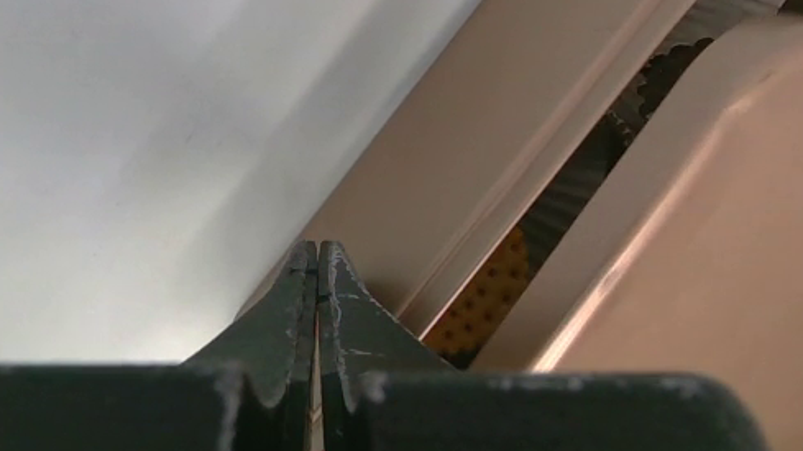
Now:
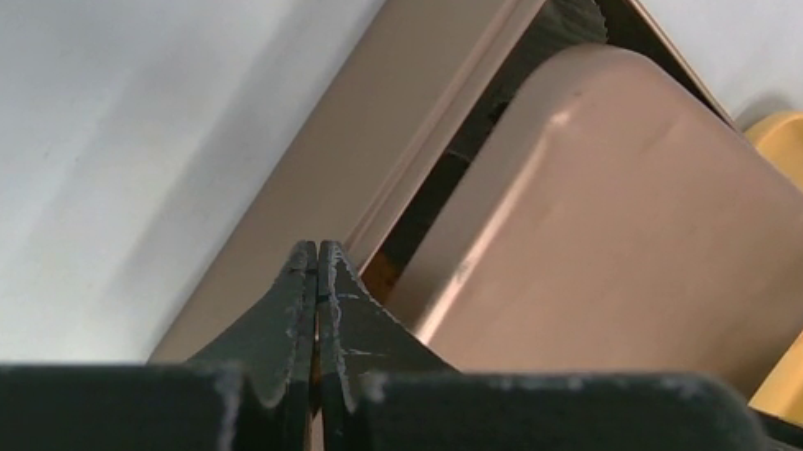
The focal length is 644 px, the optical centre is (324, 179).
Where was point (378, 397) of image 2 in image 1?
on the gripper
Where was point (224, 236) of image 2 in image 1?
[324, 201]
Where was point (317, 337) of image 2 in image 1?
on the gripper
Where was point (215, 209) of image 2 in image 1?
[319, 170]
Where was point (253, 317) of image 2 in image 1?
on the gripper
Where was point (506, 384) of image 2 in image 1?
on the gripper
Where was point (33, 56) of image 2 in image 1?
out of view
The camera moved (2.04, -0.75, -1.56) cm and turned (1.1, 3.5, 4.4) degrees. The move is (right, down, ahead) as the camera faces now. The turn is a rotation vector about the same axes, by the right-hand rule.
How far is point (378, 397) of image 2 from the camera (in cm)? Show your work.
In image 1: it moves with the camera, so can't triangulate
Depth by eye ~ 3.5 cm
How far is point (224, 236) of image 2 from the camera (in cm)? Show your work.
In image 1: (324, 201)
Lens distortion: small
With the camera's turn undone = (324, 201) rotated by (-1.1, -3.5, -4.4) degrees = (287, 215)
Disparity in x = 287 - 224 = 63 px
Pixels from centre = 287 - 324 = -37 px
Depth = (focal length * move right - pixels from centre * move ahead) / disparity = (644 * 2.04 - (-37) * (-1.56)) / 63 = (1313.76 - 57.72) / 63 = 1256.04 / 63 = 19.9 cm
